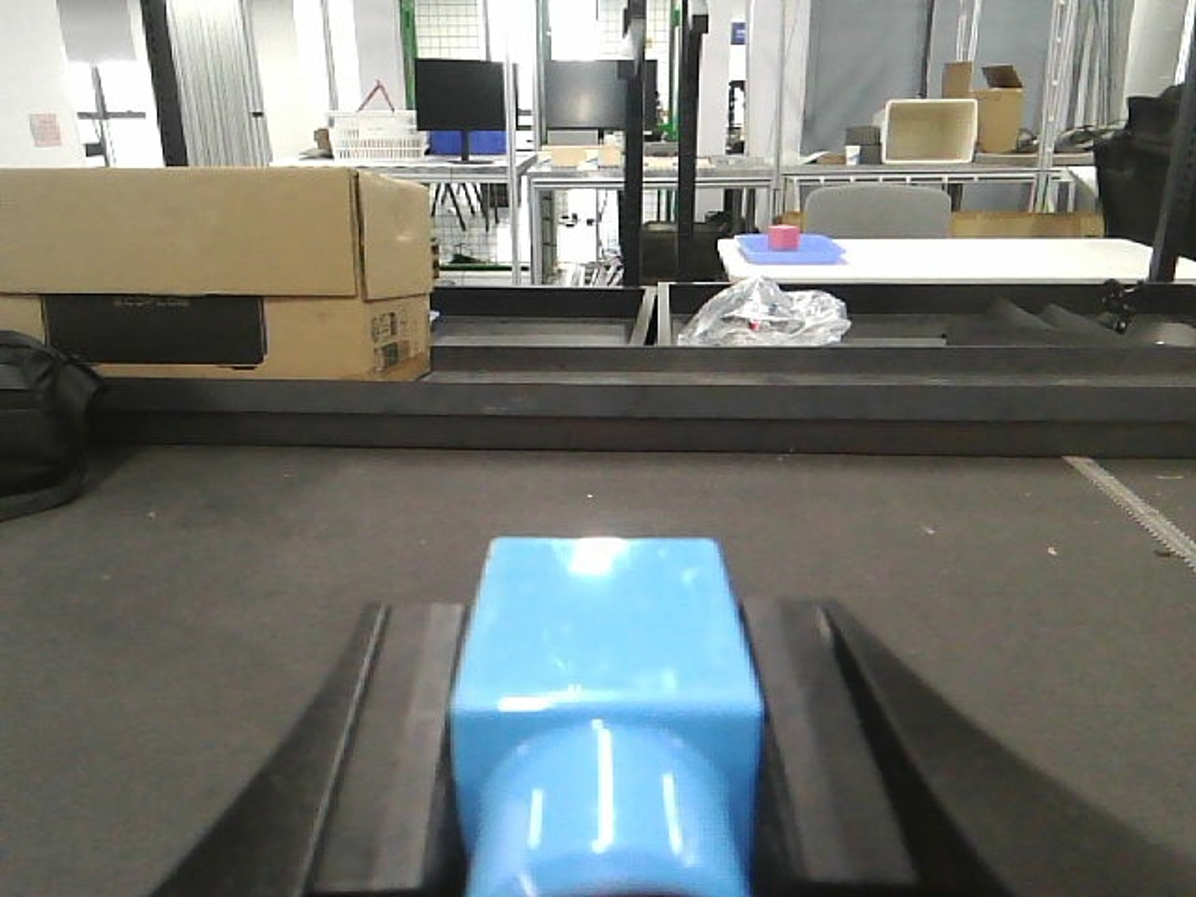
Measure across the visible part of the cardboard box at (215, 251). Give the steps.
Physical size ≈ 21.3 cm
Edge pixels: (215, 169), (215, 376)
Apparent size = 376 − 169 = 207 px
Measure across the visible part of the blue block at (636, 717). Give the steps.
Physical size ≈ 2.8 cm
Edge pixels: (451, 717), (761, 717)
Apparent size = 761 − 451 = 310 px
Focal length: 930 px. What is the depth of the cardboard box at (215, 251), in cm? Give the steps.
Depth = focal length × physical size / apparent size = 930 × 21.3 / 207 = 95.7 cm
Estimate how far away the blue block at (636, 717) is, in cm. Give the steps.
Depth = focal length × physical size / apparent size = 930 × 2.8 / 310 = 8.4 cm
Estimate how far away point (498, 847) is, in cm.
7.6
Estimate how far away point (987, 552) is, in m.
0.76
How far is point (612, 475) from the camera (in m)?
0.91
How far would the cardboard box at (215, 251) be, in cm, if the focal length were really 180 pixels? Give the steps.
Depth = focal length × physical size / apparent size = 180 × 21.3 / 207 = 18.5 cm
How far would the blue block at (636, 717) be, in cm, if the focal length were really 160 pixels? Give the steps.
Depth = focal length × physical size / apparent size = 160 × 2.8 / 310 = 1.4 cm
